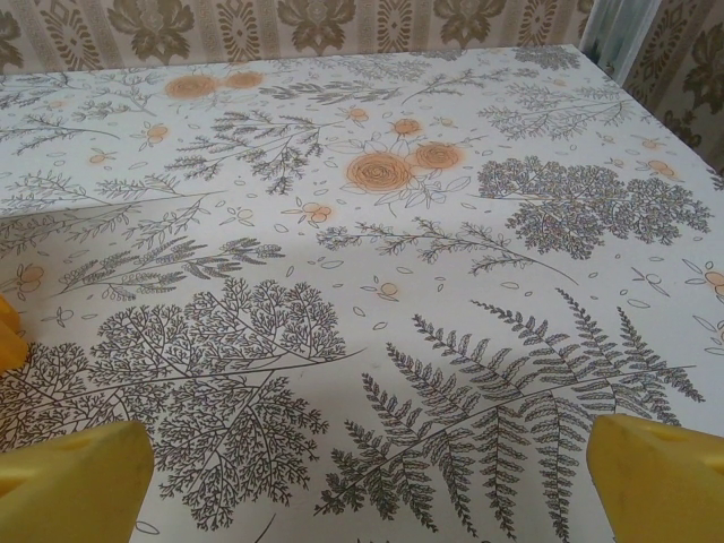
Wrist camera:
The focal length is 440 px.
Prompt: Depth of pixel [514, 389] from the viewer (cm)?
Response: The depth of pixel [514, 389] is 17.8 cm.

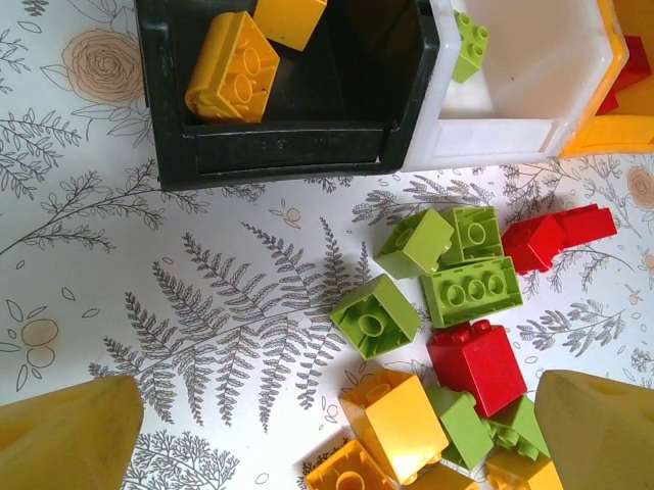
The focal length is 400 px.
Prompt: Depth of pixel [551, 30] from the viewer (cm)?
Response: The depth of pixel [551, 30] is 24.0 cm.

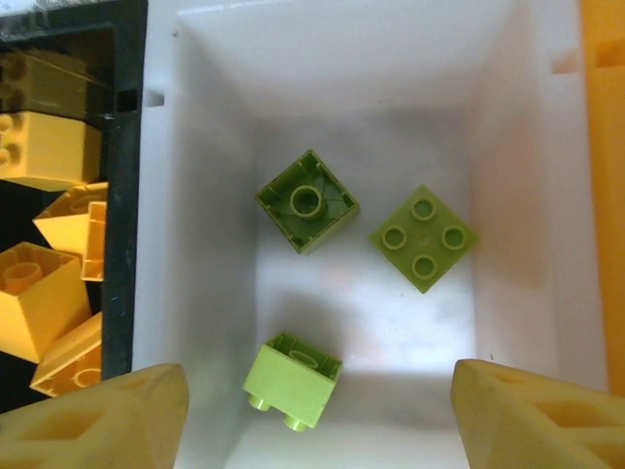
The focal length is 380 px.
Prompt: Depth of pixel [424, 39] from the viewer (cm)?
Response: The depth of pixel [424, 39] is 12.3 cm.

